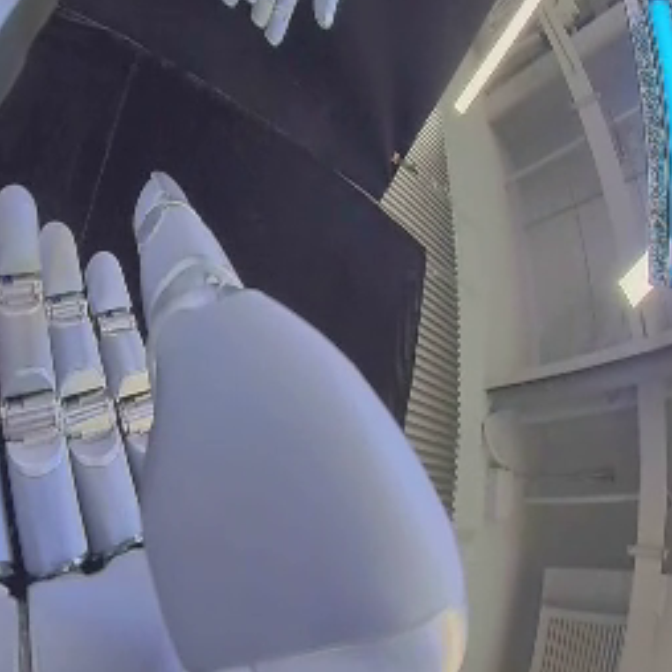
(1) Which has more distance from the camera: point (390,271) or point (268,162)?
Solution: point (390,271)
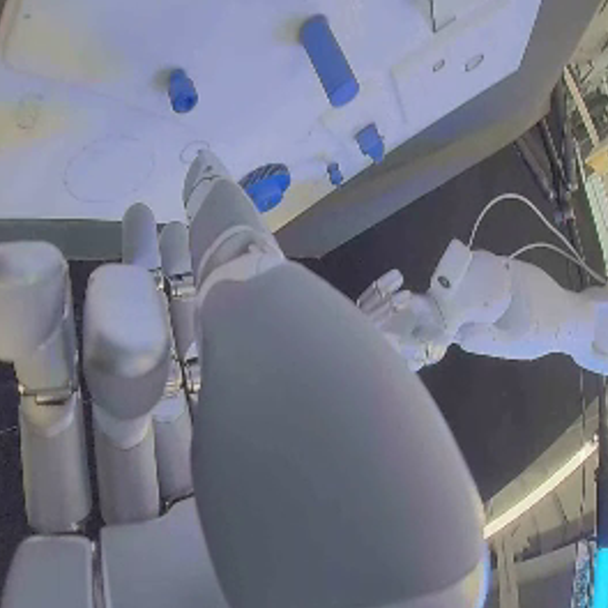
(2) Which has more distance from the camera: point (358,70) or point (466,81)?
Solution: point (466,81)
